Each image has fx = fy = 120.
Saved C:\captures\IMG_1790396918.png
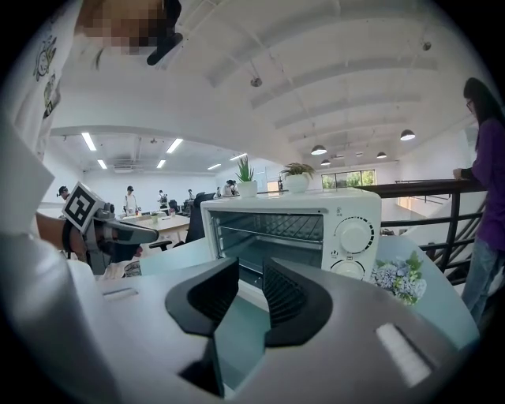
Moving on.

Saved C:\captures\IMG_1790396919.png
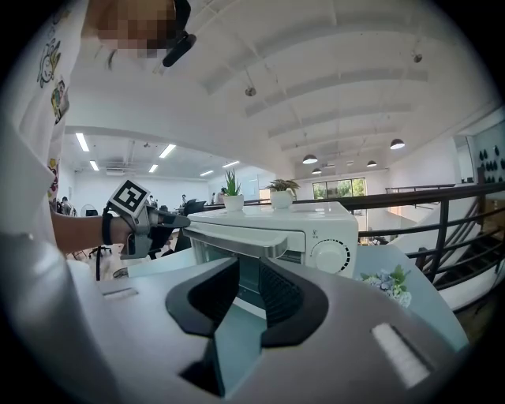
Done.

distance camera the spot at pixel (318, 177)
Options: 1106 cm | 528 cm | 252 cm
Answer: 528 cm
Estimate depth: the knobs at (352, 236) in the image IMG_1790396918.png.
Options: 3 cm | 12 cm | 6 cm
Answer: 12 cm
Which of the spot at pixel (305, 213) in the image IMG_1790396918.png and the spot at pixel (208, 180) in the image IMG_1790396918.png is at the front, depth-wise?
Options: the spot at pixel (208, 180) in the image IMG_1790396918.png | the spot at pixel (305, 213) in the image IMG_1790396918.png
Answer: the spot at pixel (305, 213) in the image IMG_1790396918.png
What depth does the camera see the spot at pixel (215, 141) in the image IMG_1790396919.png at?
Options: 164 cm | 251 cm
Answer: 251 cm
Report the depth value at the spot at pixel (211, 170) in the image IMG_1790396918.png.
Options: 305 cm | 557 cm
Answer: 557 cm
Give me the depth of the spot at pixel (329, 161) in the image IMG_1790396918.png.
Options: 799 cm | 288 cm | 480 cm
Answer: 480 cm
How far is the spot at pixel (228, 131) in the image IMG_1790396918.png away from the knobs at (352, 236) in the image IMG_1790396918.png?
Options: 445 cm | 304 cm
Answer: 304 cm
